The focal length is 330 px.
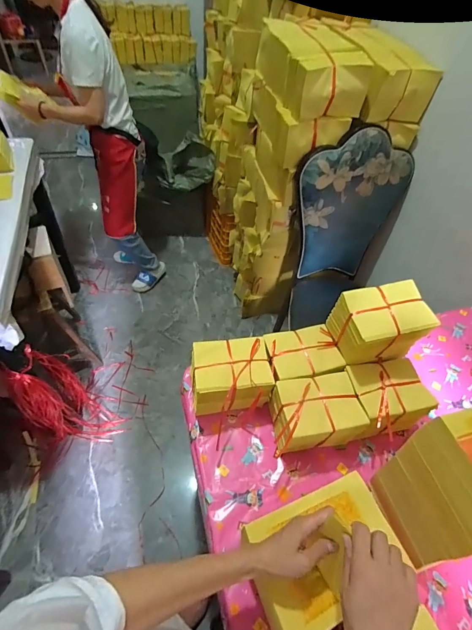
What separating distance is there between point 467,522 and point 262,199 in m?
1.28

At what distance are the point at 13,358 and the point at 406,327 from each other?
1128 millimetres

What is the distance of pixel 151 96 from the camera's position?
1888 mm

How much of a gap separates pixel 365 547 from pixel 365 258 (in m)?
1.28

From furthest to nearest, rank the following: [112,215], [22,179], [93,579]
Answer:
[112,215] > [22,179] > [93,579]

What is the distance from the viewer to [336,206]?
1251mm

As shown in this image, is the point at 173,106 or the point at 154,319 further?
the point at 173,106

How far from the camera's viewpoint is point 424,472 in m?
0.51

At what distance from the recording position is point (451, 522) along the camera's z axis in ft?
1.55

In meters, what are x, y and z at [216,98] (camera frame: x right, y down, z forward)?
(-0.101, -1.140, 1.714)

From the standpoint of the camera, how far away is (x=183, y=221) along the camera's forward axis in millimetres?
2671

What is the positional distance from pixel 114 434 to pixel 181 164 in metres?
1.44

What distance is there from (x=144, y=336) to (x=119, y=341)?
0.415 ft

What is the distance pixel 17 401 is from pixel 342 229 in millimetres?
1351

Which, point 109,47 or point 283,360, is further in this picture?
point 109,47

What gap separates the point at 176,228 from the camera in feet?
8.85

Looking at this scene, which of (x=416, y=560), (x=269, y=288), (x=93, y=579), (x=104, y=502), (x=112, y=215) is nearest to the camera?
(x=93, y=579)

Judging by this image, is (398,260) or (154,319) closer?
(398,260)

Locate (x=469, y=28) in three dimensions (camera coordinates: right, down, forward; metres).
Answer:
(0.696, -0.853, 0.970)

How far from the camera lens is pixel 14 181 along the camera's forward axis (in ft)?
3.60

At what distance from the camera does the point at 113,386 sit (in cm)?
153.2

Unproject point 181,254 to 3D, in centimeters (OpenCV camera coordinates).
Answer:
(-35.3, -39.1, 209.8)

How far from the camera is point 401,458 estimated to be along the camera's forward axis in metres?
0.56
